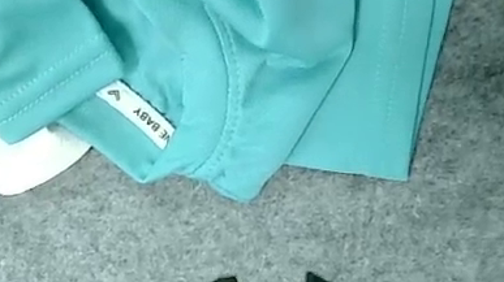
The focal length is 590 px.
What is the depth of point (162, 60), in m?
0.227
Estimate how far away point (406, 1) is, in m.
0.217
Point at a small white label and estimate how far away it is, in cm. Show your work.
Location: (116, 95)
Endpoints: (107, 86), (170, 138)
Span in pixels = sqrt((170 - 107)**2 + (138 - 86)**2) = 82 px
Real span ~ 3.2 cm
Distance = focal length * real span / span in pixels = 590 * 3.2 / 82 = 23.0 cm
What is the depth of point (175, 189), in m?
0.250
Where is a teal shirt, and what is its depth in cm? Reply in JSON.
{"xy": [272, 14], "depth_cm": 20.0}
